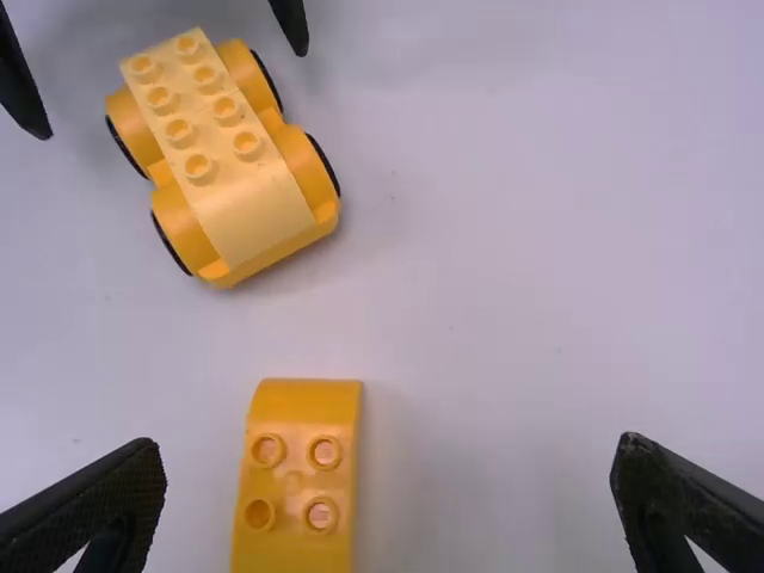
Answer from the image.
### Suppose the right side of the image were blacked out. Would the car be hidden? Answer in JSON.
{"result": "no"}

### Which way should the car slide to get farther from the centre of the photo, left or right? Answer in JSON.
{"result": "left"}

### If you slide a card upward over the picture from the bottom, which of the curved brick at (x=300, y=479) or the car disappears sooner? Answer in JSON.
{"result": "the curved brick"}

